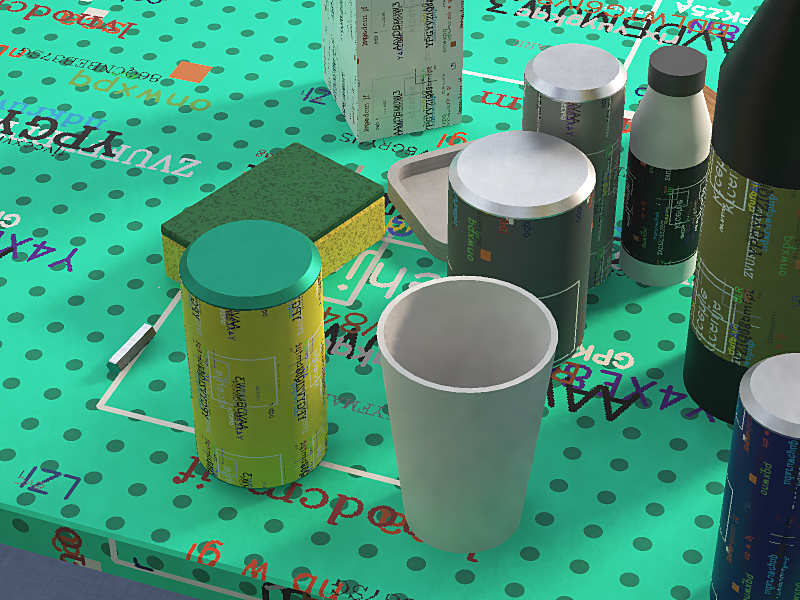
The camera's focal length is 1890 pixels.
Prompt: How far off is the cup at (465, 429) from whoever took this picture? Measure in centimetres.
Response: 83.2cm

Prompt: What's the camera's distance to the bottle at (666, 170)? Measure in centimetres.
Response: 100.1cm

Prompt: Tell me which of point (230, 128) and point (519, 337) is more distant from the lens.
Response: point (230, 128)

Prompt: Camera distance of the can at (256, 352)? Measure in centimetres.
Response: 86.8cm

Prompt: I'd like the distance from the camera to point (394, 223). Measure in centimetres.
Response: 109.7cm

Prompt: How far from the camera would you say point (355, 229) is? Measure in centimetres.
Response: 105.8cm

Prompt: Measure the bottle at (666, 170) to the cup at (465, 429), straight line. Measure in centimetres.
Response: 23.9cm

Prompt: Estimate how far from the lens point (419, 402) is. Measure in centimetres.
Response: 82.9cm

